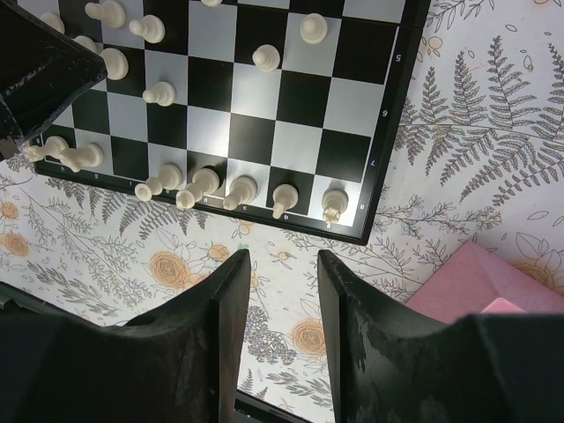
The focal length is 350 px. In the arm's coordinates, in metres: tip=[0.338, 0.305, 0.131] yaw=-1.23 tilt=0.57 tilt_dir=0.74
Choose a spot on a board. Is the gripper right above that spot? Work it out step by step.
Board: at (310, 125)
Spot straight below the gripper: (318, 193)
Gap right in the picture ~ -0.005 m
Gap up in the picture ~ 0.048 m
Picture right, in the arm's axes = (cos(yaw), sin(yaw)) = (cos(-1.23), sin(-1.23)) = (0.334, -0.942)
Picture up, in the arm's axes = (-sin(yaw), cos(yaw)) = (0.942, 0.334)
Move = gap right * picture right + gap up * picture up = -0.005 * (0.334, -0.942) + 0.048 * (0.942, 0.334) = (0.044, 0.021) m
New position = tip + move = (0.338, 0.305) + (0.044, 0.021) = (0.382, 0.326) m
Distance to move = sqrt(0.044**2 + 0.021**2) = 0.049 m
Lined up (within 0.02 m)? 0.049 >= 0.02, so no
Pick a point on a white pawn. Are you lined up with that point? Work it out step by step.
White pawn: at (150, 28)
Spot straight below the gripper: (318, 193)
Gap right in the picture ~ -0.105 m
Gap up in the picture ~ 0.106 m
Picture right, in the arm's axes = (cos(yaw), sin(yaw)) = (cos(-1.23), sin(-1.23)) = (0.334, -0.942)
Picture up, in the arm's axes = (-sin(yaw), cos(yaw)) = (0.942, 0.334)
Move = gap right * picture right + gap up * picture up = -0.105 * (0.334, -0.942) + 0.106 * (0.942, 0.334) = (0.065, 0.134) m
New position = tip + move = (0.338, 0.305) + (0.065, 0.134) = (0.403, 0.439) m
Distance to move = sqrt(0.065**2 + 0.134**2) = 0.149 m
Lined up (within 0.02 m)? 0.149 >= 0.02, so no
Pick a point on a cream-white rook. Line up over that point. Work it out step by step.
Cream-white rook: at (169, 178)
Spot straight below the gripper: (318, 193)
Gap right in the picture ~ -0.107 m
Gap up in the picture ~ 0.009 m
Picture right, in the arm's axes = (cos(yaw), sin(yaw)) = (cos(-1.23), sin(-1.23)) = (0.334, -0.942)
Picture up, in the arm's axes = (-sin(yaw), cos(yaw)) = (0.942, 0.334)
Move = gap right * picture right + gap up * picture up = -0.107 * (0.334, -0.942) + 0.009 * (0.942, 0.334) = (-0.027, 0.104) m
New position = tip + move = (0.338, 0.305) + (-0.027, 0.104) = (0.311, 0.409) m
Distance to move = sqrt((-0.027)**2 + 0.104**2) = 0.107 m
Lined up before moving (within 0.02 m)? 0.107 >= 0.02, so no
